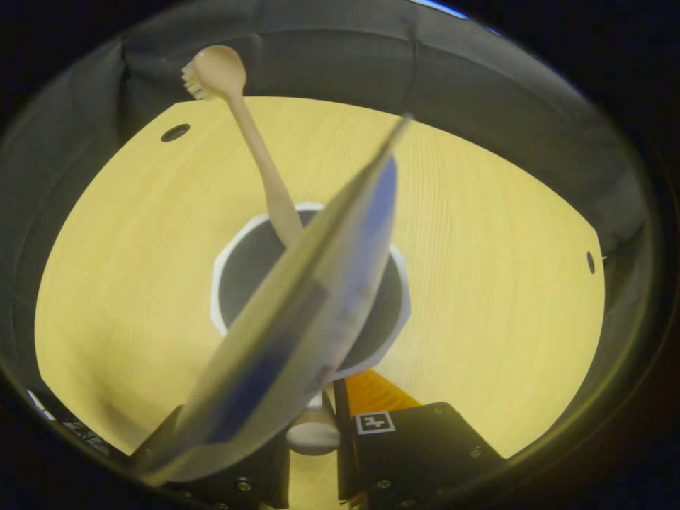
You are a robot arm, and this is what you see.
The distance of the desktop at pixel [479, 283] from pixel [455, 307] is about 4.3 centimetres.
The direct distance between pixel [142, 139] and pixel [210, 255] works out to 33.2 centimetres.
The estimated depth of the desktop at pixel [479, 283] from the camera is 19.9 centimetres.
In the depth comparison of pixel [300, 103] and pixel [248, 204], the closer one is pixel [248, 204].
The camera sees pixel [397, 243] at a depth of 20.5 centimetres.
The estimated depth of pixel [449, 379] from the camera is 15.9 centimetres.
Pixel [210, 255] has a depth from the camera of 18.0 centimetres.
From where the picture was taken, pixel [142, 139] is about 24.7 centimetres away.
